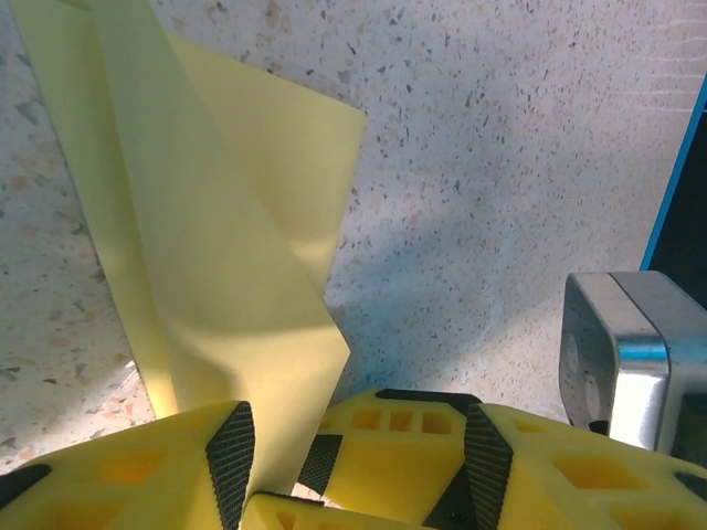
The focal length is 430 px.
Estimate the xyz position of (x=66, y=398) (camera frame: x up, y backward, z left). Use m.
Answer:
(-0.029, -0.092, 0.062)

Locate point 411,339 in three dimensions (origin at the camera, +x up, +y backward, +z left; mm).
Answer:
(-32, -182, -25)

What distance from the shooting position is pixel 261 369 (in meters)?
0.112

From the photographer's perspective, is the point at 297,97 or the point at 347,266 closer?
the point at 297,97

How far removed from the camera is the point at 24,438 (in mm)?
89

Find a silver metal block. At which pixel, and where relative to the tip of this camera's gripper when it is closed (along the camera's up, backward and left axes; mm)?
[619, 353], offset (15, 3, -55)

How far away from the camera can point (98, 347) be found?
93 millimetres

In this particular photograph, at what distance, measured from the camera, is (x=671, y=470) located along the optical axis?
0.061m

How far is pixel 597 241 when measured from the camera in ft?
1.076

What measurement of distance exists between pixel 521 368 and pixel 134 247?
270mm

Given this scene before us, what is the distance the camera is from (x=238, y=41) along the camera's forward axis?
94 mm

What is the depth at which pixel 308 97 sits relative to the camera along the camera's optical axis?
108mm

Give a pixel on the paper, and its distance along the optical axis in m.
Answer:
(210, 254), 0.100 m

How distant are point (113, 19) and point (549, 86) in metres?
0.188

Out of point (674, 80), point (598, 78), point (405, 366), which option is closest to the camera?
point (405, 366)

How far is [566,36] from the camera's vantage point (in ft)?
0.644

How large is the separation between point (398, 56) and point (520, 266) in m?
0.151

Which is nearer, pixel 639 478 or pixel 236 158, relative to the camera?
pixel 639 478

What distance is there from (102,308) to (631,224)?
1.402ft
